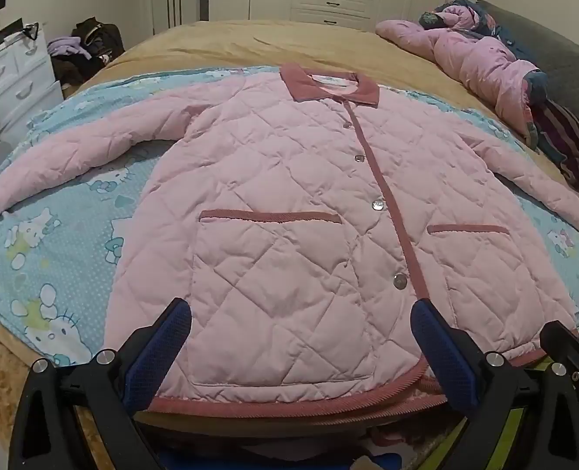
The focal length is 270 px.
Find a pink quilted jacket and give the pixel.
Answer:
(299, 194)

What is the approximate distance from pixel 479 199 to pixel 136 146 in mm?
549

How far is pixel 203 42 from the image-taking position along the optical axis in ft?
2.810

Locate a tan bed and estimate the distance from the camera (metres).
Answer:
[255, 45], 0.827 metres

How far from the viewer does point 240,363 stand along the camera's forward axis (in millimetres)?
185

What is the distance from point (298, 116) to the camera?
1.416 feet

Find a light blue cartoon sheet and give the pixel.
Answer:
(51, 265)

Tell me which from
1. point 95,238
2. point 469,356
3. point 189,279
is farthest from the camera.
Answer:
point 95,238

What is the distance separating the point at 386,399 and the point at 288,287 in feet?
0.430

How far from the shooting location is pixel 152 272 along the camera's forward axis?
0.215 m

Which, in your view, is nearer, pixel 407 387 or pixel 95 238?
pixel 407 387

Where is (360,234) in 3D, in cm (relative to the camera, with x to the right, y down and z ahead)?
(7.2, 0.0, 26.7)

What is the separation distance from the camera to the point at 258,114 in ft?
1.397

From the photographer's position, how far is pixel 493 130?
22.11 inches

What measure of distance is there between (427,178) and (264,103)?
314 mm

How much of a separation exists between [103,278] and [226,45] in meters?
0.972

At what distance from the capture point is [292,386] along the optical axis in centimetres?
18.3

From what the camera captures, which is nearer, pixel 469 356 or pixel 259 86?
pixel 469 356

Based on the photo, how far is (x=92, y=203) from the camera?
11.76 inches

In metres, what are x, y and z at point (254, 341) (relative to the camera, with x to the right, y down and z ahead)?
(-0.027, 0.082, 0.194)
